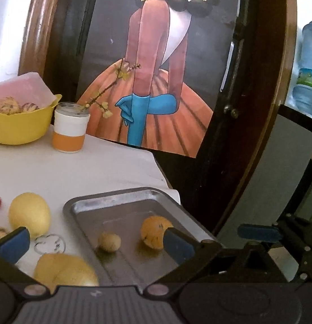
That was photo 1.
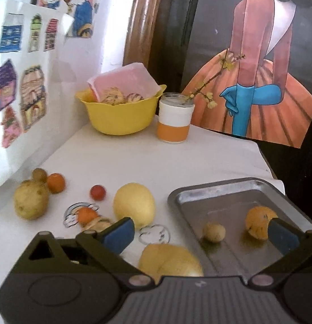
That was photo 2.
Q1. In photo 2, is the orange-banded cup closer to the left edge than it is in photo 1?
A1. no

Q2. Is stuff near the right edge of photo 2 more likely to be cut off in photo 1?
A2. no

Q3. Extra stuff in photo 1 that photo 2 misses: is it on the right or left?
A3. right

